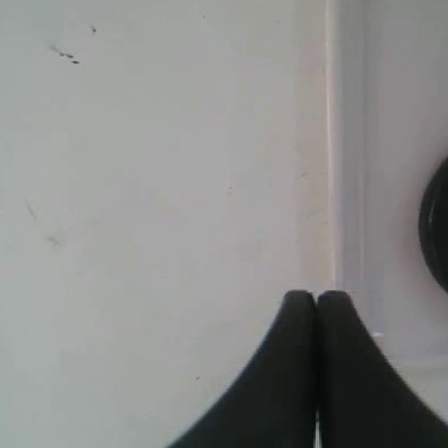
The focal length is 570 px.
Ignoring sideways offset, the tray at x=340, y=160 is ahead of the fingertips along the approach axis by 160 millimeters.
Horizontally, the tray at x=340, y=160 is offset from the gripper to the right.
